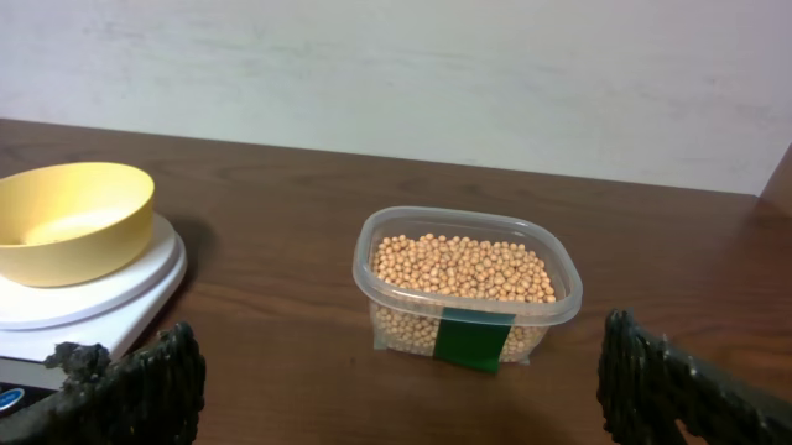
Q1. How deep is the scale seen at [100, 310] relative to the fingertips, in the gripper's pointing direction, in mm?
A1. 151 millimeters from the fingertips.

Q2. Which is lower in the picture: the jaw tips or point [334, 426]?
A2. Point [334, 426] is lower in the picture.

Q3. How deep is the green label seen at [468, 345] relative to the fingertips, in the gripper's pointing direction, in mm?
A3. 147 millimeters from the fingertips.

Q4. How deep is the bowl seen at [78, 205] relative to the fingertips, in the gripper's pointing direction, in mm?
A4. 232 millimeters from the fingertips.

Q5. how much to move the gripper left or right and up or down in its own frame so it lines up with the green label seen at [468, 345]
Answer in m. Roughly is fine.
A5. The sideways and vertical offset from the gripper's axis to the green label seen at [468, 345] is 0.05 meters right and 0.12 meters down.

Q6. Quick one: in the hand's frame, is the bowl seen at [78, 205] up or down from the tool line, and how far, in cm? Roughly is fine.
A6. The up/down move of the end effector in its own frame that lines it up with the bowl seen at [78, 205] is 5 centimeters down.

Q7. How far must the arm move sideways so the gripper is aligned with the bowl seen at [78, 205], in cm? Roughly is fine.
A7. Looks like 26 centimeters left.

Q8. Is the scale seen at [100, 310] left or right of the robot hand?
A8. My answer: left.

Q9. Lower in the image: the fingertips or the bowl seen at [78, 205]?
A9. In the image, the fingertips appear lower than the bowl seen at [78, 205].

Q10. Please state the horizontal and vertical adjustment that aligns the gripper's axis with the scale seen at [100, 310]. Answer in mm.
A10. Aligning the claw with the scale seen at [100, 310] in the gripper's own frame takes 203 millimeters left and 100 millimeters down.

